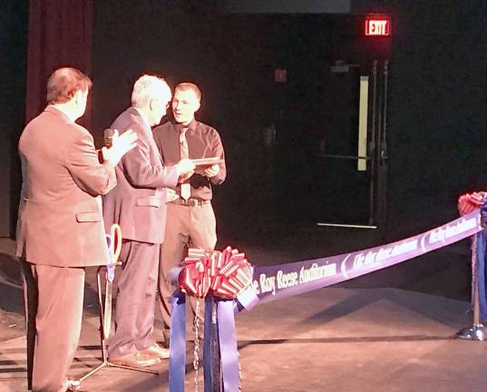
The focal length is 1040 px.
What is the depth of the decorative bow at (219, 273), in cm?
432.8
